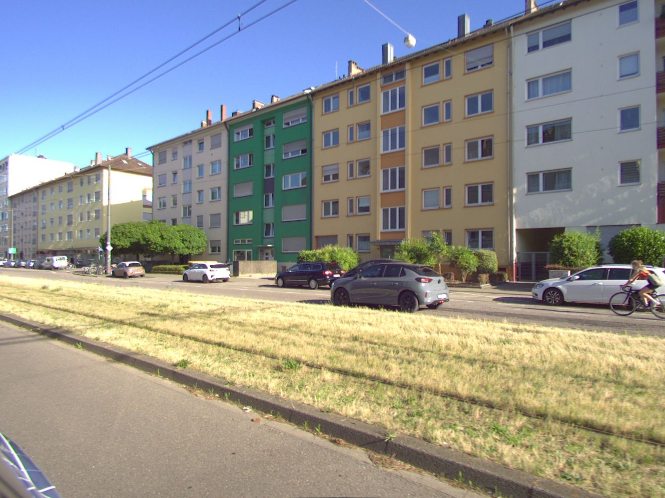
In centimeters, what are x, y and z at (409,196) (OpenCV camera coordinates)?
(550, -365, 2932)

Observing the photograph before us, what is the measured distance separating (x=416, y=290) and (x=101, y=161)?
75989 mm

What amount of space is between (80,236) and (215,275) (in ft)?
173

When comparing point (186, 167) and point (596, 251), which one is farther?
point (186, 167)

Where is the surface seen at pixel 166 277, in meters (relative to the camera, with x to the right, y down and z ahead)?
(-15.06, 2.56, 38.11)

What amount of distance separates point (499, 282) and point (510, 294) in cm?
493

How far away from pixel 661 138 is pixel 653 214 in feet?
12.1

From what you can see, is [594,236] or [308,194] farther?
[308,194]

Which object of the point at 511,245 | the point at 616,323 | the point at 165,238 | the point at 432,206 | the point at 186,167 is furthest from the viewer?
the point at 186,167

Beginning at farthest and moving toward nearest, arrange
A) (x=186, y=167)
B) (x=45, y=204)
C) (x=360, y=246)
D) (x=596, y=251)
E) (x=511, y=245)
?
(x=45, y=204) → (x=186, y=167) → (x=360, y=246) → (x=511, y=245) → (x=596, y=251)

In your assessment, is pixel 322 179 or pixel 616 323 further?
pixel 322 179

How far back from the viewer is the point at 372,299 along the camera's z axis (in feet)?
41.7

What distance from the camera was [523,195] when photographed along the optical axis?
2450cm

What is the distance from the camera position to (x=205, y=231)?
45934 millimetres

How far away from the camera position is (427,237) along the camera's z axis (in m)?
28.6

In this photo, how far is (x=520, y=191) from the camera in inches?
968

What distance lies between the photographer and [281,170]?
38236 mm

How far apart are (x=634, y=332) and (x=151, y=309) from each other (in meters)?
11.0

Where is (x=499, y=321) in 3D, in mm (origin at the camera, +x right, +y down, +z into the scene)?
(4025, 1692, 9897)

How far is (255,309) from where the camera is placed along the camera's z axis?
10634mm

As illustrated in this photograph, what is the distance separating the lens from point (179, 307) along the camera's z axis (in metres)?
10.9

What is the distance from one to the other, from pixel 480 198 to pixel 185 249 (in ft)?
94.4

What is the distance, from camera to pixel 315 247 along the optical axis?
1395 inches
